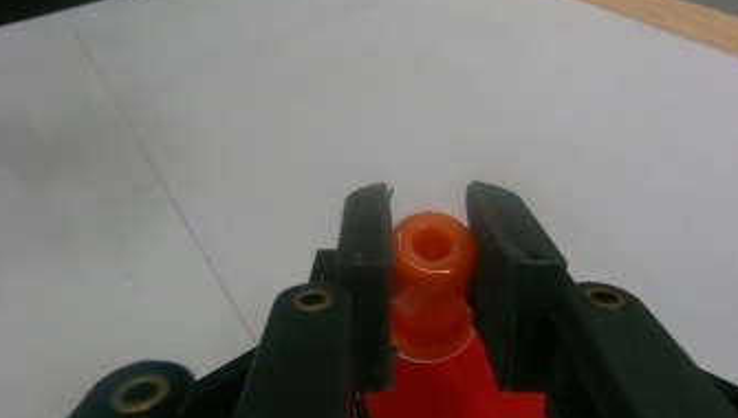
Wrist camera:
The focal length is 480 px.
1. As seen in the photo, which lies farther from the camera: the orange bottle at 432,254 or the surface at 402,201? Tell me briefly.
I think the surface at 402,201.
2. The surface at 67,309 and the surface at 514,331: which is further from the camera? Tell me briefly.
The surface at 67,309 lies farther out.
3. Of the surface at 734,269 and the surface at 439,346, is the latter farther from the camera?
no
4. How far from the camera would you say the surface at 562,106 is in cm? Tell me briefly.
Its depth is about 24.5 cm.
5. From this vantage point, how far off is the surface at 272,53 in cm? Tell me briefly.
Looks like 30.3 cm.
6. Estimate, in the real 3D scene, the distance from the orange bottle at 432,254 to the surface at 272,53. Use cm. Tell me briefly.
They're about 24.5 cm apart.
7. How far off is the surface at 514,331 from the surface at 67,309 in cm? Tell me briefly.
Around 17.5 cm, point to point.
